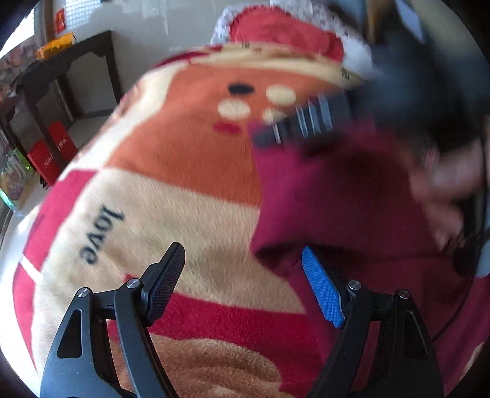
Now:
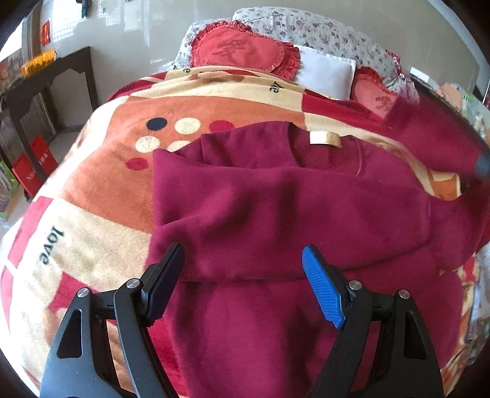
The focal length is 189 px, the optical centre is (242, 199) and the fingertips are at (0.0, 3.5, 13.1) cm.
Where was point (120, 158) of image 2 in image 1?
[202, 120]
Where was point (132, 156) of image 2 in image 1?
[217, 119]
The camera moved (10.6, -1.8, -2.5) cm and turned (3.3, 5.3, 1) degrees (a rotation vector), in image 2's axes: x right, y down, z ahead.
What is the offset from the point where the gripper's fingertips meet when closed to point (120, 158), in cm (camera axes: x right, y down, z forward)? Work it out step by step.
Same point in image 1: (202, 120)
Lens distortion: too large to triangulate
Depth by eye ≈ 22.1 cm
Right of the camera ≈ -17.1 cm
Down from the camera ≈ -5.8 cm
From the fingertips = (right, down, depth) - fingertips = (-17.1, -5.8, 22.1) - (0.0, 3.5, 13.1) = (-17.1, -9.3, 9.0) cm
Would the fingertips close on that exact spot? no
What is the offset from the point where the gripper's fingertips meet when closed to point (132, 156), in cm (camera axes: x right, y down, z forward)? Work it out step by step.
Same point in image 1: (217, 119)
Lens distortion: too large to triangulate
Depth by eye ≈ 22.7 cm
Right of the camera ≈ -15.5 cm
Down from the camera ≈ -6.1 cm
From the fingertips = (right, down, depth) - fingertips = (-15.5, -6.1, 22.7) - (0.0, 3.5, 13.1) = (-15.5, -9.6, 9.6) cm
Would the fingertips close on that exact spot? no
